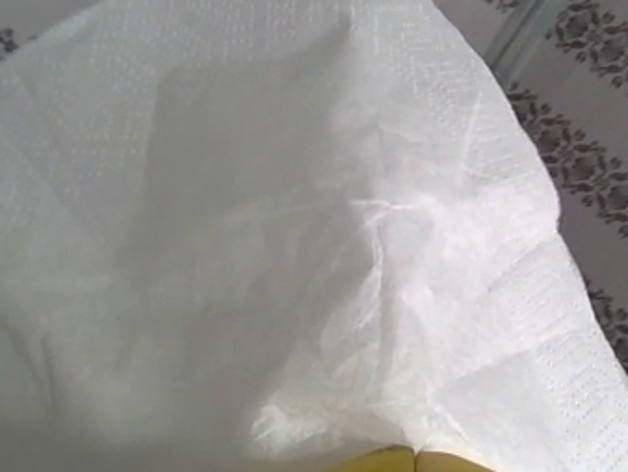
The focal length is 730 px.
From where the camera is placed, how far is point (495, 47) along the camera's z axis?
93.1 centimetres

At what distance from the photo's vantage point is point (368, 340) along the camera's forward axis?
10.9cm

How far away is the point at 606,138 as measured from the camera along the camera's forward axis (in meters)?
0.84

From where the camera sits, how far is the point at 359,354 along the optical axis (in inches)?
4.26

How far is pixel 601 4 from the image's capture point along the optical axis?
0.86m

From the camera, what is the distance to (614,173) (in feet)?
2.73

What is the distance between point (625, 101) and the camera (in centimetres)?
82.7
